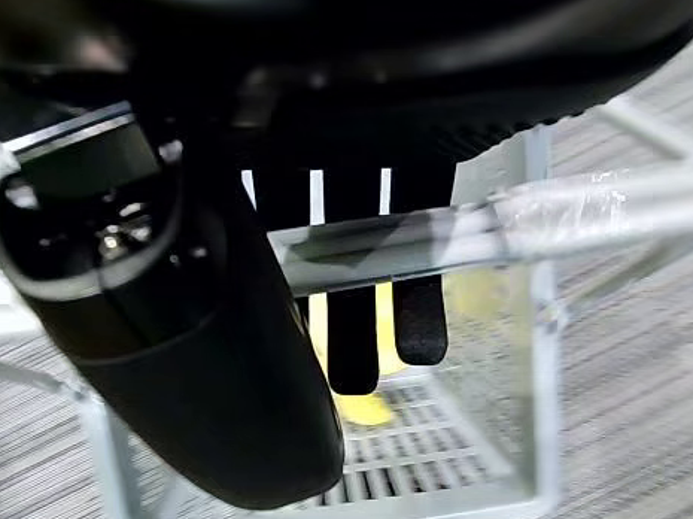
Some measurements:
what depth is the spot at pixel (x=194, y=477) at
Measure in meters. About 0.065 meters.
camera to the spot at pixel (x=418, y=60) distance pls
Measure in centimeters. About 5.5 centimeters.
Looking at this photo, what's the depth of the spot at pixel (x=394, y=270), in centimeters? About 10.6 centimeters.
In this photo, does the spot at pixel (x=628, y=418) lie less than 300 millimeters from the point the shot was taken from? No.
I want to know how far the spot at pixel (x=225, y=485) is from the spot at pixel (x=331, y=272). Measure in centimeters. About 5.3 centimeters.
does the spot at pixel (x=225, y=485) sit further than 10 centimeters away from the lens No.
